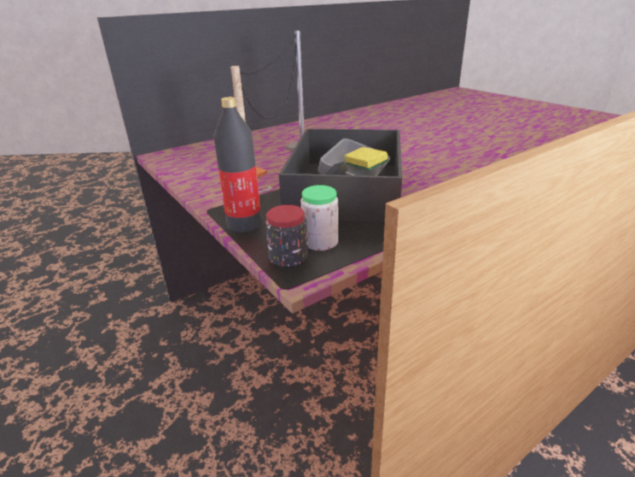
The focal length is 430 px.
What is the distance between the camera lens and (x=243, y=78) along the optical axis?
1.702 metres

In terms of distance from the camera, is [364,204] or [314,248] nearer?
[314,248]

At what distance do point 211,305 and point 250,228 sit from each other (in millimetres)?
957

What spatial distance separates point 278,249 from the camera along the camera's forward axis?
886mm

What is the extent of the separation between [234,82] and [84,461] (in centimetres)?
121.3

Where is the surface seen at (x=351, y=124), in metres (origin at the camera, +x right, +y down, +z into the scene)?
(0.147, -0.499, 1.858)

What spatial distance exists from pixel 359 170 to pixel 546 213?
612 mm

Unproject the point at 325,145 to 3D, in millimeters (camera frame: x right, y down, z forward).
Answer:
(26, -306, 1401)

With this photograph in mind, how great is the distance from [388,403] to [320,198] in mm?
433

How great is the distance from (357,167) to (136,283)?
1.360 metres

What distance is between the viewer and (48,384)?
5.059ft

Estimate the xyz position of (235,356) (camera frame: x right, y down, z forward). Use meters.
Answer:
(-0.312, 0.448, 1.634)

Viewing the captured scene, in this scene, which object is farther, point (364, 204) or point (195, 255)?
point (195, 255)

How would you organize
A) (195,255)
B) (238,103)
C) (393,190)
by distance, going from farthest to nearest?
1. (195,255)
2. (238,103)
3. (393,190)

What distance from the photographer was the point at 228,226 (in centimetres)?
106.6

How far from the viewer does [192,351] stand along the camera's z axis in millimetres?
1660

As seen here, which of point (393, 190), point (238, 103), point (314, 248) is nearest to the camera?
point (314, 248)

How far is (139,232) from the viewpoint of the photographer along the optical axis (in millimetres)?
2498

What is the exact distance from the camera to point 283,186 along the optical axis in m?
1.064

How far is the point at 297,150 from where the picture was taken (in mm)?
1221

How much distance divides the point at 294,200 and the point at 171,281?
1035 millimetres

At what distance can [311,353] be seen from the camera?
163.4 centimetres

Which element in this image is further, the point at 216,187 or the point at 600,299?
the point at 216,187
